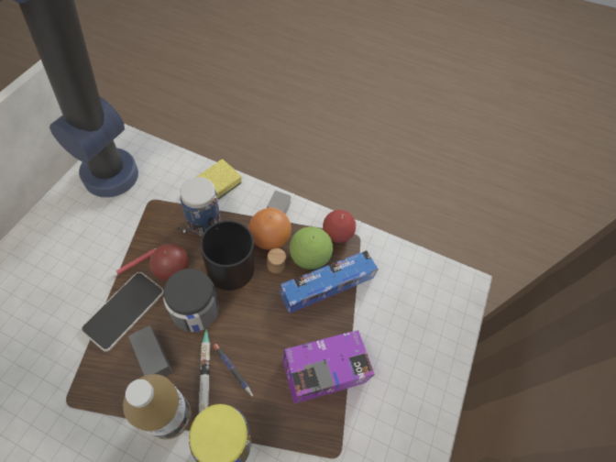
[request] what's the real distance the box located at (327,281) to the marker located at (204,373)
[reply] Roughly 26.3 cm in a straight line.
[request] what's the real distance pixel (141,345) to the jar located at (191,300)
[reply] Roughly 11.2 cm in a straight line.
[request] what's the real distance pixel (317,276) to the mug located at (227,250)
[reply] Roughly 18.8 cm in a straight line.
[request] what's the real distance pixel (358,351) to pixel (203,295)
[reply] Roughly 26.5 cm in a straight line.
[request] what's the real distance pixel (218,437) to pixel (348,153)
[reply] Roughly 170.3 cm in a straight line.
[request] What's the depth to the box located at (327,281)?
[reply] It's roughly 77.0 cm from the lens.
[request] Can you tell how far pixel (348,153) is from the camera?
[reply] It's roughly 207.2 cm from the lens.
